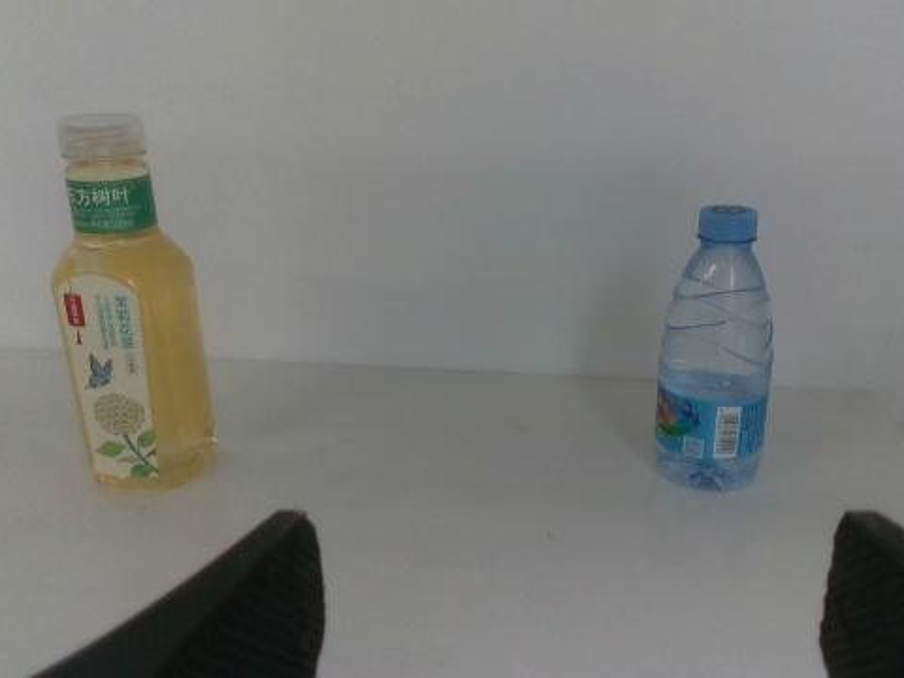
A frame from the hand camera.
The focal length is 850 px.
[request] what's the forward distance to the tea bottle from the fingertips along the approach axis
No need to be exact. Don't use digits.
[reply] thirteen inches
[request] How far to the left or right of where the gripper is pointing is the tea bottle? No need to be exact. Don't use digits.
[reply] left nine inches
